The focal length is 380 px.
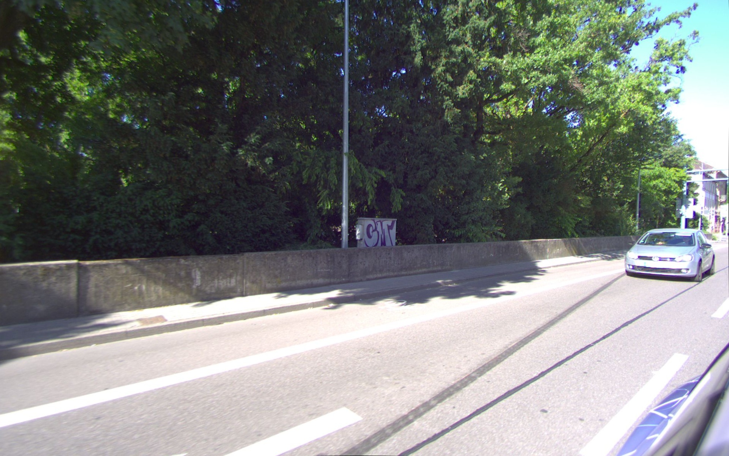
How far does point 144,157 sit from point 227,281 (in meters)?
2.96

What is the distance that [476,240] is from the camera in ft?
42.0

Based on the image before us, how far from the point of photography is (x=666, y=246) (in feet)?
36.0

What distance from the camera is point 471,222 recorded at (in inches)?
503

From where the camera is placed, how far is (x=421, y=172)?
441 inches

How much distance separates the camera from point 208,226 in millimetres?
8315

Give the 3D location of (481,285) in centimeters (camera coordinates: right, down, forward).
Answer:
(299, 146, 926)

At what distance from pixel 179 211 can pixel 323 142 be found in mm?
4543

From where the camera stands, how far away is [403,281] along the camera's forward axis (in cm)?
918

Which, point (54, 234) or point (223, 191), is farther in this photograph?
point (223, 191)

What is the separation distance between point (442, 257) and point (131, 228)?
7.89 metres

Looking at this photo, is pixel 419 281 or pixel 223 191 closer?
pixel 223 191

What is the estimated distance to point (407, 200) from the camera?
37.4ft

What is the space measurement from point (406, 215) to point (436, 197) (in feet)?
3.93

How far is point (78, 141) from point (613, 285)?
12082 millimetres

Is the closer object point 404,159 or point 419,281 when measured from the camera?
point 419,281

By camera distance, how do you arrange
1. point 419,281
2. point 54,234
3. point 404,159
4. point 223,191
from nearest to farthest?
point 54,234 < point 223,191 < point 419,281 < point 404,159

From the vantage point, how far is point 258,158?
825 cm

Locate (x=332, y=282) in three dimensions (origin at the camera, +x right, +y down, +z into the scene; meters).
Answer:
(-0.61, 1.26, 8.49)

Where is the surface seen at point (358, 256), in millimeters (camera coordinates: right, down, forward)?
(-21, 760, 8989)

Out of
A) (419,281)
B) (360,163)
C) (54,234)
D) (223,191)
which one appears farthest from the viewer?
(360,163)

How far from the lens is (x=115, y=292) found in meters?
5.82

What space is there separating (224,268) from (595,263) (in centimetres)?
1402
